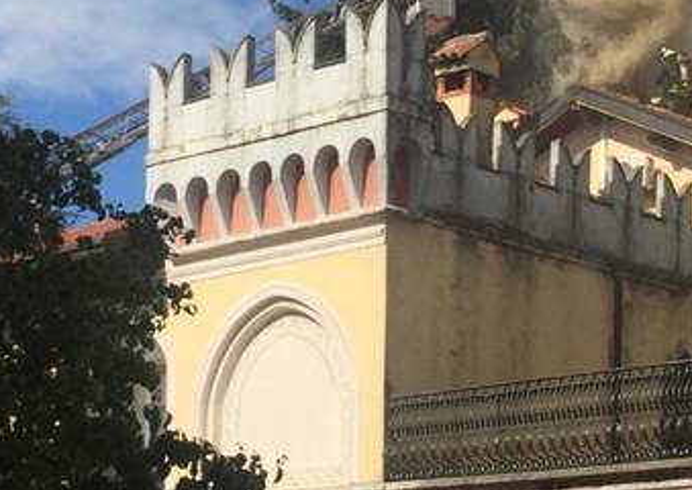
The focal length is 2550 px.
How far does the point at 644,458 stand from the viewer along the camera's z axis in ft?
96.5

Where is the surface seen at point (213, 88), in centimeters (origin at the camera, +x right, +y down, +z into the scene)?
(-178, -210, 3435)

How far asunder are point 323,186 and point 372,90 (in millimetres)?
1463

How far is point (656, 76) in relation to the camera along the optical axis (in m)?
60.8

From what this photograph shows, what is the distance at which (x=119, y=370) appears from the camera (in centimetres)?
1823

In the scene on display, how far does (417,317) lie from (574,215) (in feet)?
11.6

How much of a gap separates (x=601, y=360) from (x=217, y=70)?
21.2 feet

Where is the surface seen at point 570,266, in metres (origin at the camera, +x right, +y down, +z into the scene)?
(3.00, 0.29, 34.06)

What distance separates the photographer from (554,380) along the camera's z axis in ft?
99.6

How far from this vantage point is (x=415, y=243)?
32.0m

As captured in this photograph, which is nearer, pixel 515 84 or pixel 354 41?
pixel 354 41

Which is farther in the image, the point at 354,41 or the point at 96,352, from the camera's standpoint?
the point at 354,41

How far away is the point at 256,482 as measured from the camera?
60.4 feet

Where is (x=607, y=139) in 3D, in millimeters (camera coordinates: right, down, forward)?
(5103, -2054, 49753)

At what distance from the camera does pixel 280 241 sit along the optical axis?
3310 centimetres

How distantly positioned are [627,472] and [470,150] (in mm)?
5642

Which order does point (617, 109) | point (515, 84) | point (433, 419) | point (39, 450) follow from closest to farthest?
point (39, 450) < point (433, 419) < point (617, 109) < point (515, 84)

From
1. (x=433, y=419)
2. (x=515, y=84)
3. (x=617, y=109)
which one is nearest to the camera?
(x=433, y=419)

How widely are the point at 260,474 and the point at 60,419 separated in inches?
60.4

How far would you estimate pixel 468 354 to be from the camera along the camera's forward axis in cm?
3248

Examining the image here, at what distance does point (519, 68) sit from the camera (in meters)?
60.0

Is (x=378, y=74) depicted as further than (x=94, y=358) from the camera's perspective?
Yes

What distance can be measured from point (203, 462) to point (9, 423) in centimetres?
149
